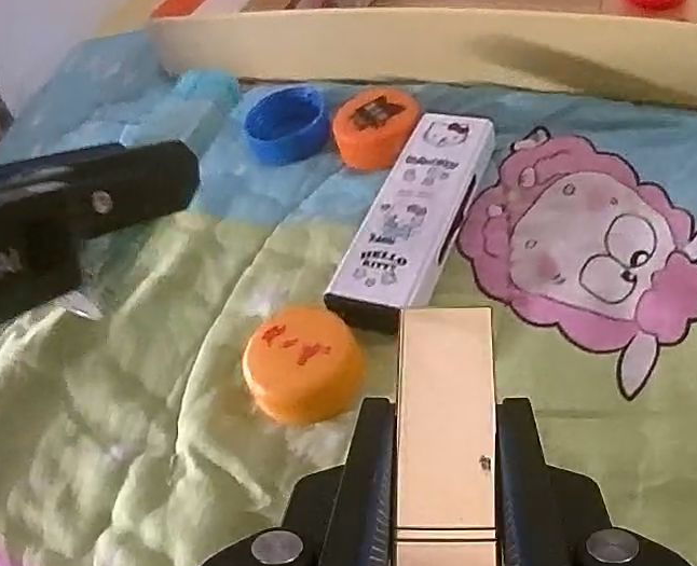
Input: Which lies at the greater depth: point x=206, y=196 or point x=428, y=543?
Output: point x=206, y=196
Input: Need depth of point x=489, y=375 from the camera. (in mm) Leave out the unit.
Output: 117
Input: is point x=303, y=344 nearer to camera compared to point x=183, y=33
(Y/N)
Output: Y
Input: Point x=489, y=375 and point x=183, y=33: distance in mm? Leave out the unit.
Output: 212
Input: how far away is point x=303, y=344 from point x=327, y=69
(in mm) Leave out the unit.
Output: 129
